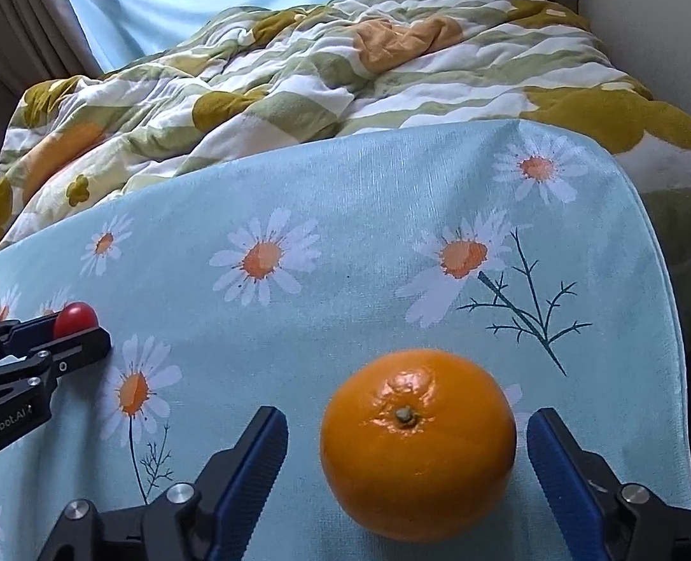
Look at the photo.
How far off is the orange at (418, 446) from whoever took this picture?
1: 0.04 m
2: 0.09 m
2: 0.09 m
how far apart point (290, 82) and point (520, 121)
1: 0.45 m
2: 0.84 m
1: 0.45 m
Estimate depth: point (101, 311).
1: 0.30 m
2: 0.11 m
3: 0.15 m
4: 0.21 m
4: 0.21 m
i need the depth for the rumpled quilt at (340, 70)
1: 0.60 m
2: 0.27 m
1: 0.60 m
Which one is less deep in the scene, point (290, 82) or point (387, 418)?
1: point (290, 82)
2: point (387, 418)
2: point (387, 418)
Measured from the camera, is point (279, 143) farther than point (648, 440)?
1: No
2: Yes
2: Yes
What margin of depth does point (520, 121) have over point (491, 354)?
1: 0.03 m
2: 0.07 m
2: 0.07 m
